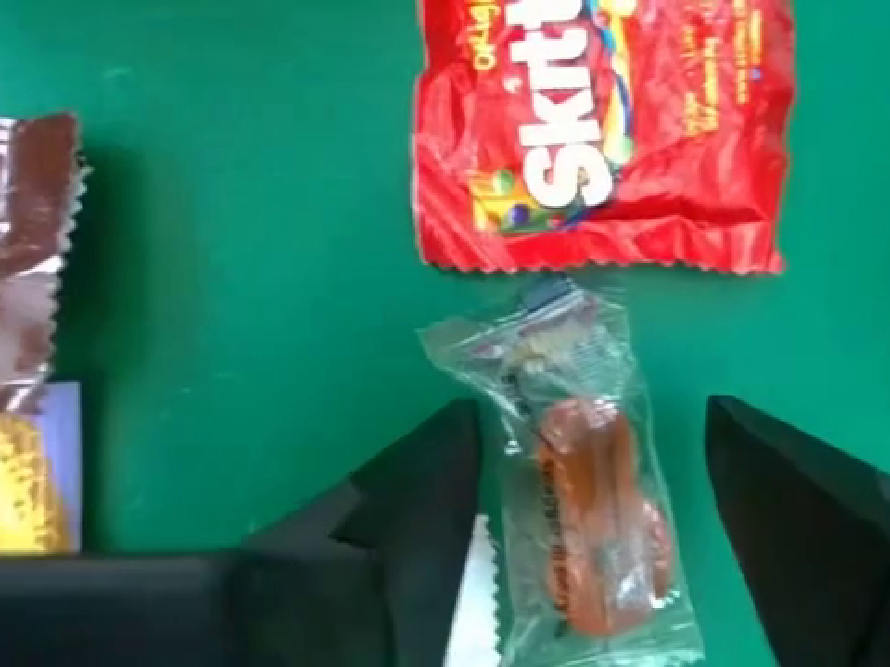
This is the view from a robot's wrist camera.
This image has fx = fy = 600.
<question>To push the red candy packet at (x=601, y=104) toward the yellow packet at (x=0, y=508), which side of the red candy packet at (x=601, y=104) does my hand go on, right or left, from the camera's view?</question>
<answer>right</answer>
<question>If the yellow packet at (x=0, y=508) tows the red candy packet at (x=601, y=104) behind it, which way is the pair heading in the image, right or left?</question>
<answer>left</answer>
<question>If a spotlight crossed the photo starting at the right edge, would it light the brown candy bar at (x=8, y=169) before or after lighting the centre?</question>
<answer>after</answer>
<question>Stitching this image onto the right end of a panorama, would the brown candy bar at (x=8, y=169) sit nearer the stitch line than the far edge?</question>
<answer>yes</answer>
